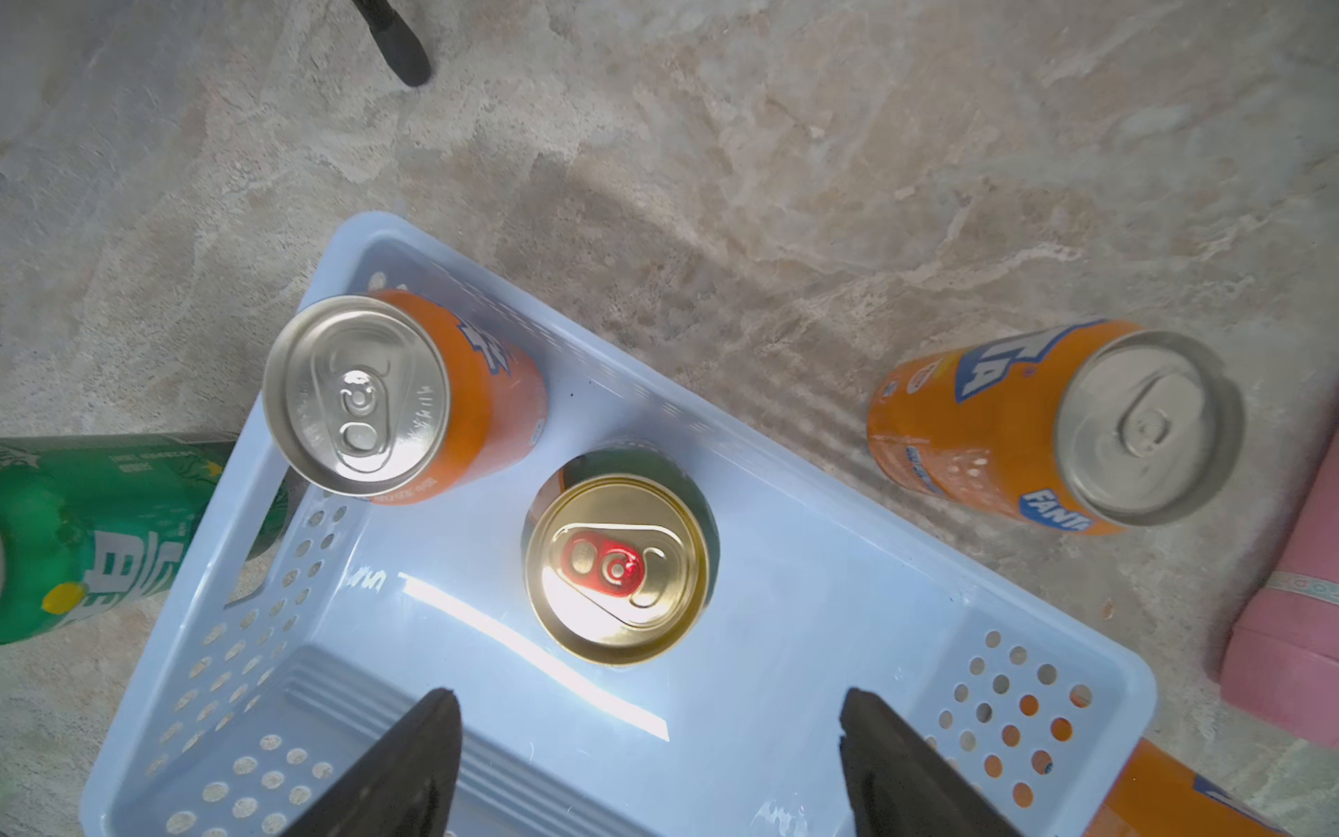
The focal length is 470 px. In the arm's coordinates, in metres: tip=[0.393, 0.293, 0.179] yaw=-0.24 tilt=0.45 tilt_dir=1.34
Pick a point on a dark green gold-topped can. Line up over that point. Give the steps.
Dark green gold-topped can: at (615, 570)
Going straight down, the gripper lands at: (654, 617)
Error right in the picture ≈ -0.012 m
Error up in the picture ≈ 0.014 m
Picture right, in the arm's axes = (cos(yaw), sin(yaw)) = (cos(-0.24), sin(-0.24)) = (0.971, -0.238)
Picture up, in the arm's axes = (-sin(yaw), cos(yaw)) = (0.238, 0.971)
Move = error right × picture right + error up × picture up = -0.012 × (0.971, -0.238) + 0.014 × (0.238, 0.971) = (-0.008, 0.016) m
Goal = tip + move = (0.393, 0.293) + (-0.008, 0.016) = (0.385, 0.309) m
Length of the move = √((-0.008)² + 0.016²) = 0.018 m
Lined up to begin with (within 0.02 m)? 0.018 < 0.02, so yes
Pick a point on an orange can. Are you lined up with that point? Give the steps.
Orange can: at (378, 395)
Going straight down, the gripper lands at: (654, 617)
Error right in the picture ≈ -0.082 m
Error up in the picture ≈ 0.062 m
Picture right, in the arm's axes = (cos(yaw), sin(yaw)) = (cos(-0.24), sin(-0.24)) = (0.971, -0.238)
Picture up, in the arm's axes = (-sin(yaw), cos(yaw)) = (0.238, 0.971)
Move = error right × picture right + error up × picture up = -0.082 × (0.971, -0.238) + 0.062 × (0.238, 0.971) = (-0.065, 0.080) m
Goal = tip + move = (0.393, 0.293) + (-0.065, 0.080) = (0.328, 0.373) m
Length of the move = √((-0.065)² + 0.080²) = 0.103 m
Lined up (within 0.02 m)? 0.103 ≥ 0.02, so no
